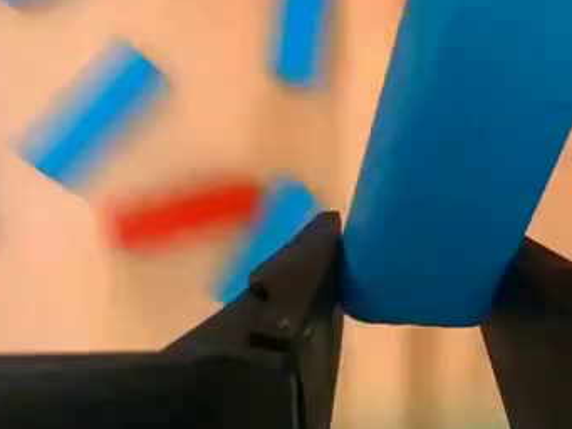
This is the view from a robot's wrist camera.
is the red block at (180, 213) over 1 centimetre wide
Yep.
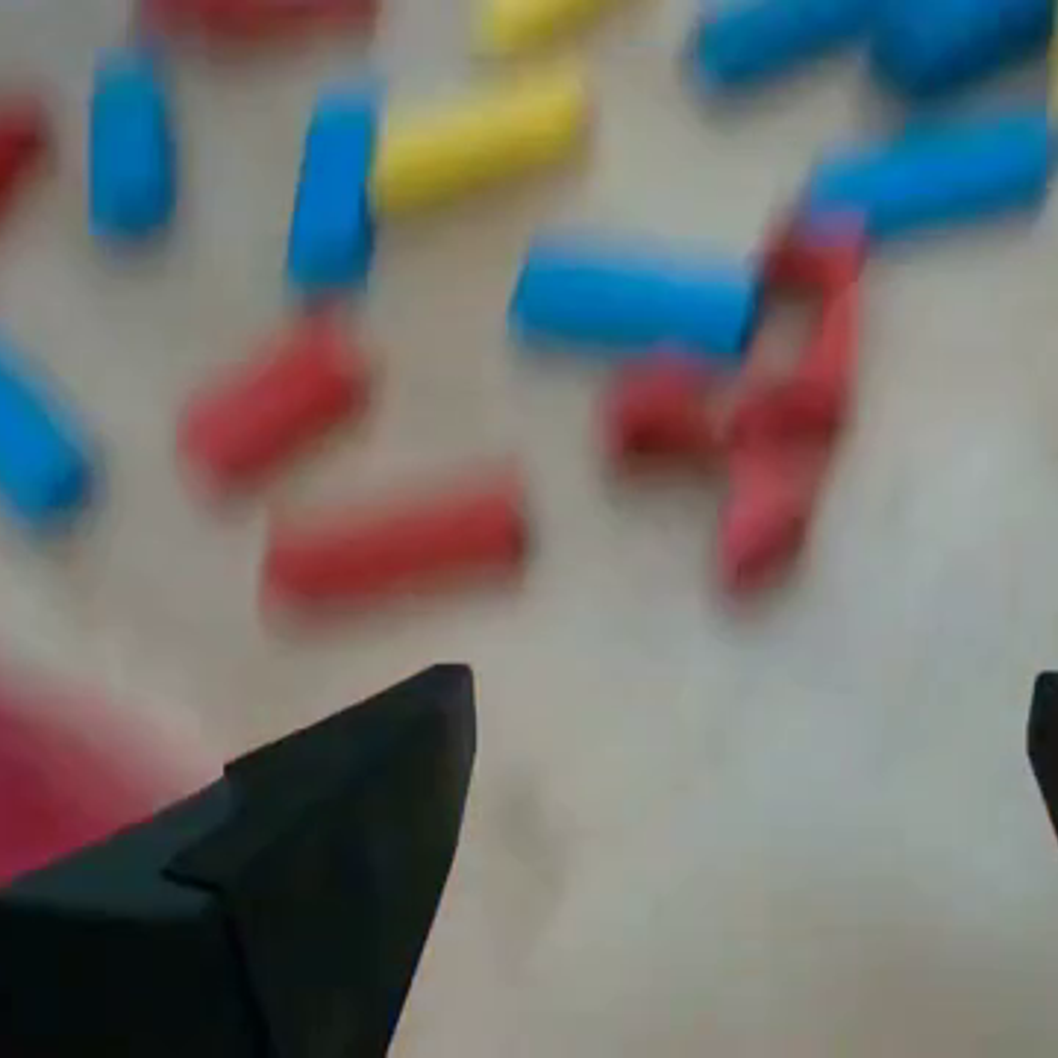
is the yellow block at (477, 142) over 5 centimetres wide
Nope.
